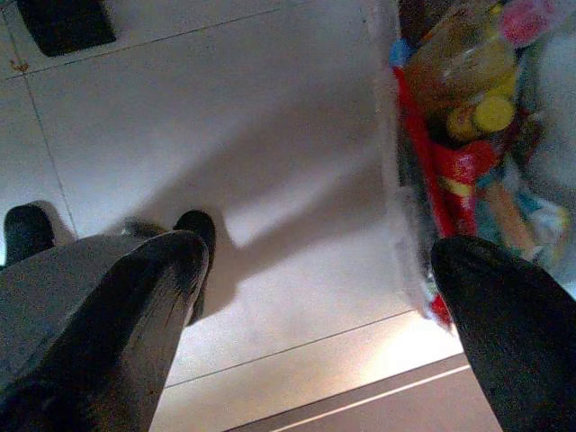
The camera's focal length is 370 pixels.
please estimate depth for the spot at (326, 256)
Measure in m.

about 0.642 meters

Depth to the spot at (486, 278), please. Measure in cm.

about 7.7 centimeters

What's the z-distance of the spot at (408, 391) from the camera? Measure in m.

about 0.714 meters

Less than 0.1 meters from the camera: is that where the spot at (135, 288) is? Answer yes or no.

yes

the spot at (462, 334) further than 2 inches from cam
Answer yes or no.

yes

